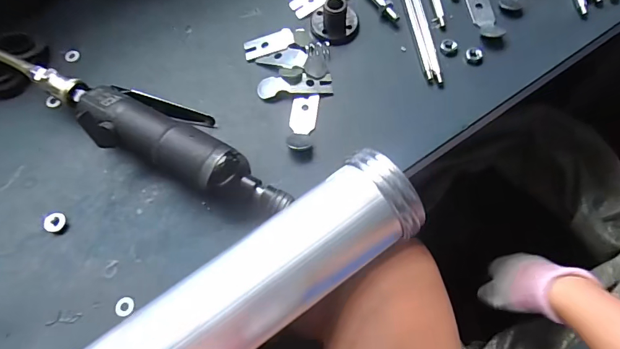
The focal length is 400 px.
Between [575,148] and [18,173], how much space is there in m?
0.623

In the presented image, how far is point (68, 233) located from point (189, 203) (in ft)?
0.301

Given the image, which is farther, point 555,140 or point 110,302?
point 555,140

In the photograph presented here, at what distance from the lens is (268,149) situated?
0.325 meters

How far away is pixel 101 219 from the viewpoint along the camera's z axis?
30.3 cm

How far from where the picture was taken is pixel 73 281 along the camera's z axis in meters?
0.285

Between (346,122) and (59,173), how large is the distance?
234mm

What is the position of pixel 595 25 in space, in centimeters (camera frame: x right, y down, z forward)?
(25.6, -13.4, 36.2)

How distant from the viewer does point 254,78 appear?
0.352 meters

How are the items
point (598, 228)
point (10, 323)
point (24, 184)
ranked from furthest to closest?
1. point (598, 228)
2. point (24, 184)
3. point (10, 323)

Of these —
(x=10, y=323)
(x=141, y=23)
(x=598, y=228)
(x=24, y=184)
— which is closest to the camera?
(x=10, y=323)

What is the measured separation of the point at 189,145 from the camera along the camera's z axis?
0.916 feet

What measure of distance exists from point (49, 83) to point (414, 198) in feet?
0.938

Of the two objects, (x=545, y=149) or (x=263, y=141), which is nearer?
(x=263, y=141)

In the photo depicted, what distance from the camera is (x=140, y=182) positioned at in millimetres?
314

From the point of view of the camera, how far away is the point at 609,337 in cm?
31.9

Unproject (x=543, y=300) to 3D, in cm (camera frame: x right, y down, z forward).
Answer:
(21.8, 11.7, 37.6)

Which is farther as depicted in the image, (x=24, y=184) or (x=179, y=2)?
(x=179, y=2)

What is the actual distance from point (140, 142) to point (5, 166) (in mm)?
132

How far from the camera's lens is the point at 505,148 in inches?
22.76

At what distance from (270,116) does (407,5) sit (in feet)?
0.548

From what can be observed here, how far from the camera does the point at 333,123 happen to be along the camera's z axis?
0.331 meters

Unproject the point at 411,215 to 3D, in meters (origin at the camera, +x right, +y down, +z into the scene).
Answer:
(0.055, 0.022, 0.217)
